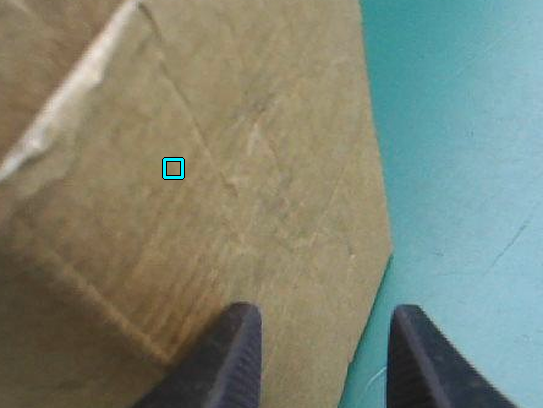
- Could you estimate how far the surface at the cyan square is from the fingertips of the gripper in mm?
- about 52 mm
